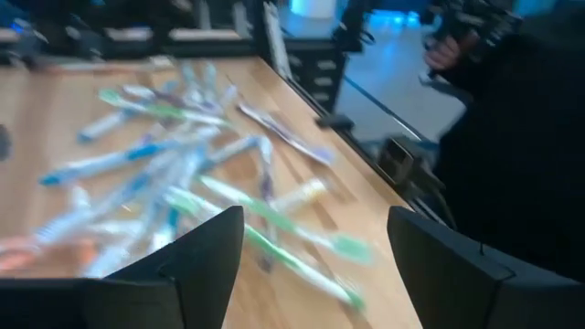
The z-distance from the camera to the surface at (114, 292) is 0.039 meters.
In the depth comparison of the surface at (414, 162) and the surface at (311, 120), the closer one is the surface at (414, 162).
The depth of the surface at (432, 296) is 0.080 meters.
